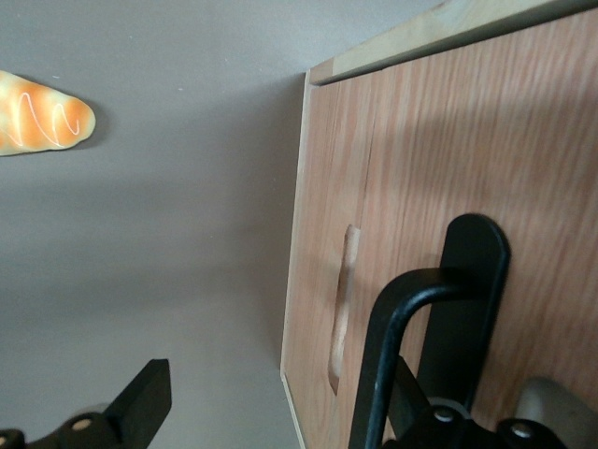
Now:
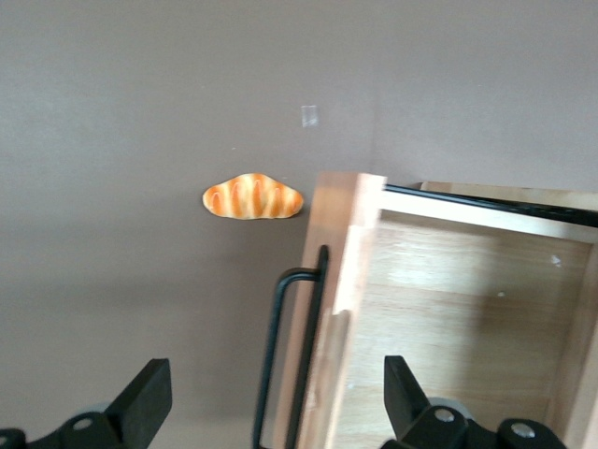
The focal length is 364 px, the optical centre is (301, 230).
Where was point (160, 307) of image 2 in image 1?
out of view
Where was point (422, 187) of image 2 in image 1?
[306, 80]
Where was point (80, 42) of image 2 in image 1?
out of view
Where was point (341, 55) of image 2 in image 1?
out of view
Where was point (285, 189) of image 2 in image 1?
[46, 95]
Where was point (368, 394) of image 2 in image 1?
out of view
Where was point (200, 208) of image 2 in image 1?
out of view
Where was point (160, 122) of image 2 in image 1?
out of view
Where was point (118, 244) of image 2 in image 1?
out of view
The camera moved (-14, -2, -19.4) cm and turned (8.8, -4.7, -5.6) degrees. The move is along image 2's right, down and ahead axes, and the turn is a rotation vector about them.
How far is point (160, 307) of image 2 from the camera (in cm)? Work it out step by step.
In image 1: out of view, so can't triangulate
Depth by eye: about 52.4 cm
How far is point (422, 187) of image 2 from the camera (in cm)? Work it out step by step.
In image 1: (306, 80)
Lens distortion: small
Corrected for the turn = (306, 80) rotated by (-8.8, 4.7, 5.6) degrees = (346, 144)
Shift in x = 346 - 422 = -76 px
Pixels from centre = 346 - 301 = 45 px
Depth = (focal length * move right - pixels from centre * move ahead) / shift = (364 * (-14) - 45 * (-19.4)) / (-76) = (-5096 - (-873)) / (-76) = -4223 / (-76) = 55.6 cm
